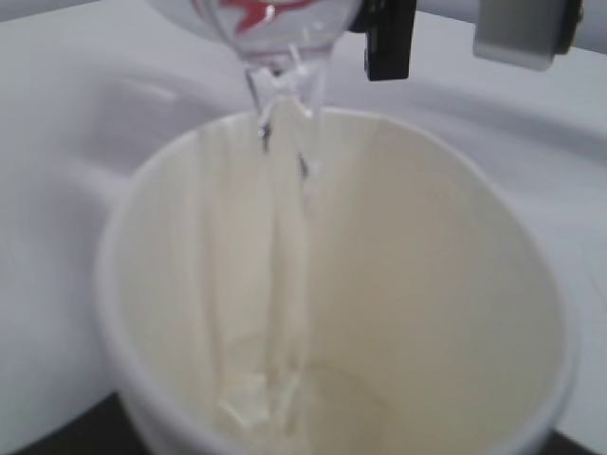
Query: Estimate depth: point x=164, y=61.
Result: about 35.2 cm
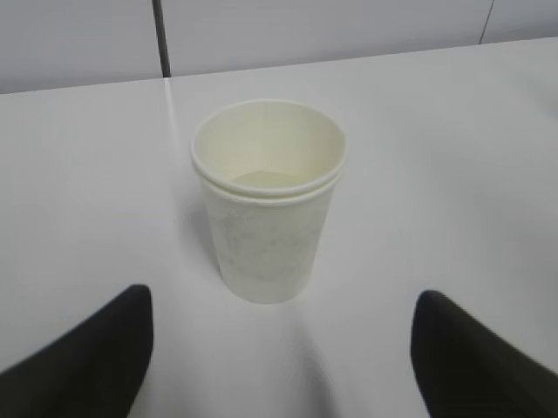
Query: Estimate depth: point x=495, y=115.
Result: about 38.2 cm
